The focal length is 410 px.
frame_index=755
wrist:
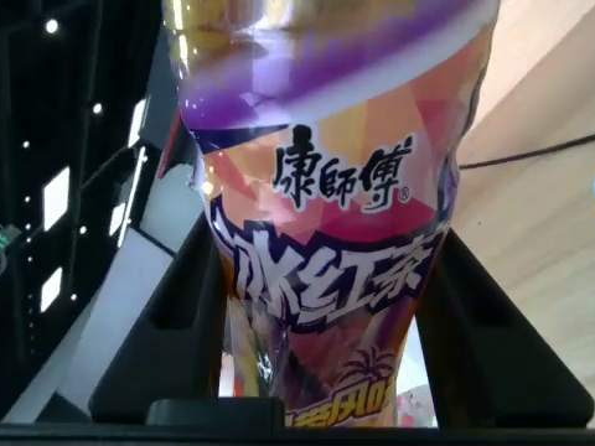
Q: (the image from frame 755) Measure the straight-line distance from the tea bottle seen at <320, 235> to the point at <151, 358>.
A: 0.038 meters
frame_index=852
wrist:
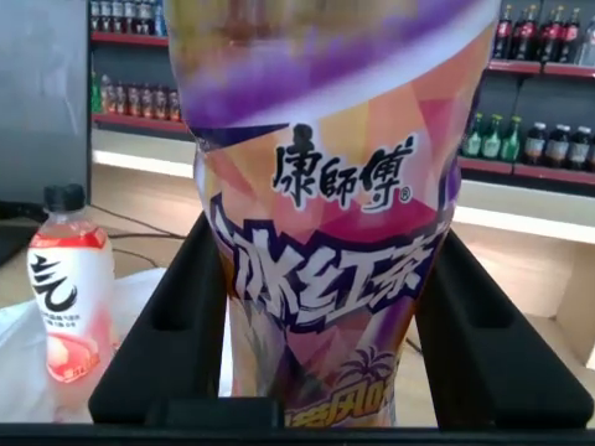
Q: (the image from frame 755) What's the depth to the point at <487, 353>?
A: 0.074 meters
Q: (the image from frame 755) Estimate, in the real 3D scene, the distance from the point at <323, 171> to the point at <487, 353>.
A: 0.044 meters
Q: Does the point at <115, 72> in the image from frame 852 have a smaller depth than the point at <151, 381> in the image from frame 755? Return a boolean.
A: False
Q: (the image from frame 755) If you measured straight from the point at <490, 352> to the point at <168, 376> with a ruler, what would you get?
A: 0.057 meters
